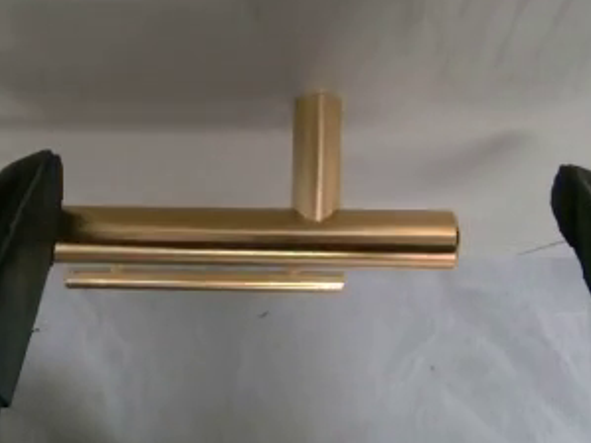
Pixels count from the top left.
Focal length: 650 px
The camera is separated from the surface at (475, 428) by 51.4 centimeters.
The z-distance from the camera to the surface at (489, 295) is 52.8 centimeters.
The scene depth at the surface at (297, 380) is 51.8 centimeters.
The surface at (196, 374) sits 51.7 centimeters from the camera.
In this image, the depth of the surface at (230, 349) is roughly 52.0 centimeters.
The distance from the camera to the surface at (544, 360) is 52.2 centimeters.
